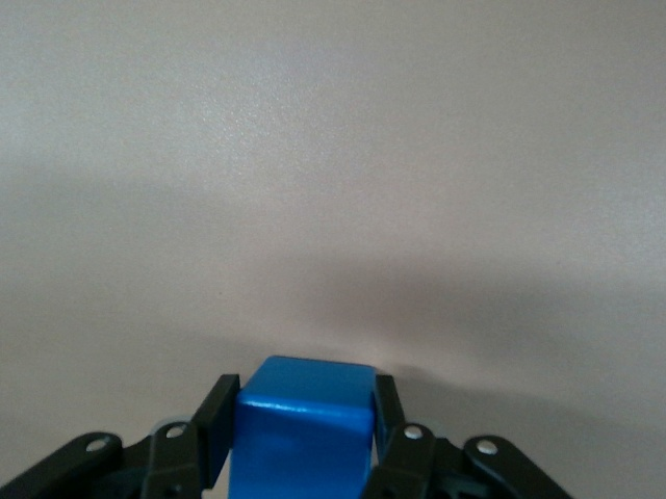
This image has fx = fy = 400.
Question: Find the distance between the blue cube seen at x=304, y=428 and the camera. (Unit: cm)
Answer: 13.3 centimetres

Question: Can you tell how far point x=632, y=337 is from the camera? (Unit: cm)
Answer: 16.9 centimetres

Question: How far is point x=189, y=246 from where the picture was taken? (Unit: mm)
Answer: 188 millimetres

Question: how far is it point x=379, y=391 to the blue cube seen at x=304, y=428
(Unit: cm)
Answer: 2.8 centimetres

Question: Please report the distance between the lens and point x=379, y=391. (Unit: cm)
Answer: 14.0 centimetres

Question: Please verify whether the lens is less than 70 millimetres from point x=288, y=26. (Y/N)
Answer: N

